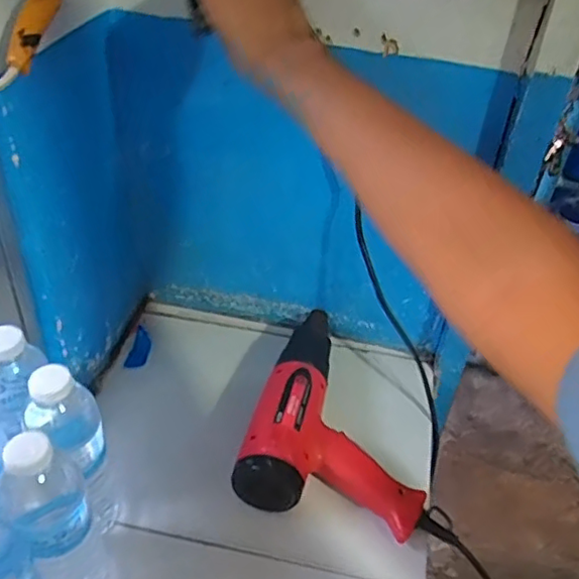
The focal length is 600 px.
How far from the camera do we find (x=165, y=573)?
0.567 m

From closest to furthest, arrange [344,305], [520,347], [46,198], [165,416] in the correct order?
[520,347]
[46,198]
[165,416]
[344,305]

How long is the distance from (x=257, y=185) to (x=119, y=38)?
221 mm

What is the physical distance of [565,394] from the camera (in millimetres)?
230

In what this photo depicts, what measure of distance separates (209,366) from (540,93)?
49.4 centimetres

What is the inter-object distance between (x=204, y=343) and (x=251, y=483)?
0.828 feet

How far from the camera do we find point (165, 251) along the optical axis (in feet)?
2.624

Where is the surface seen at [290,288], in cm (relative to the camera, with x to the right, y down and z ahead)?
(0.1, -0.1, 80.3)

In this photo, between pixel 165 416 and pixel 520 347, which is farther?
pixel 165 416

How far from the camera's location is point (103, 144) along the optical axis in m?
0.652

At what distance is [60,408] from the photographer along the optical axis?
0.482m

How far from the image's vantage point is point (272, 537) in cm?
62.1

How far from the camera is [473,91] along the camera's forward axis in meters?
0.565

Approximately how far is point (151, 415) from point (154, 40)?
1.367ft

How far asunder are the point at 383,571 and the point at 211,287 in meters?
0.413

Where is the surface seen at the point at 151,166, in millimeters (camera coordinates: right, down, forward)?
(-164, -146, 718)

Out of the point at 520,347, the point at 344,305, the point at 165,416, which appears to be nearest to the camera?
the point at 520,347

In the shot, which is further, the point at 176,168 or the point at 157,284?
the point at 157,284

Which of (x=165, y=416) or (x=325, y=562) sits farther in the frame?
(x=165, y=416)

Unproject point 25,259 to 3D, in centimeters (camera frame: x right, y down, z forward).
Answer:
(-24.4, -2.8, 56.8)

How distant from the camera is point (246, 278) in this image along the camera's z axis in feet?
2.657

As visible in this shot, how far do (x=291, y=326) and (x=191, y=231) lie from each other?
0.186 m

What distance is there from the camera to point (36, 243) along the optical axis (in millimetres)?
569
